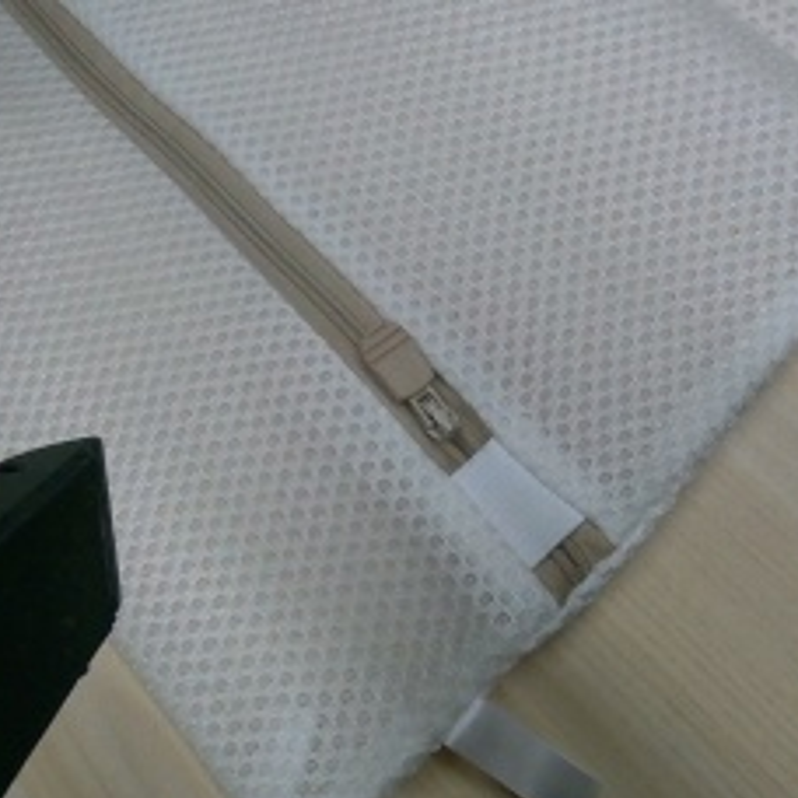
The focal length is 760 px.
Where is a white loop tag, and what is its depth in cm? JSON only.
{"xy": [526, 768], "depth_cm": 14.5}
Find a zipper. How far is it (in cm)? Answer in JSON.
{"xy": [232, 211], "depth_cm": 17.7}
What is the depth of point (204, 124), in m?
0.182
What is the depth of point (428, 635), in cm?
15.2
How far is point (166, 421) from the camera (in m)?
0.167
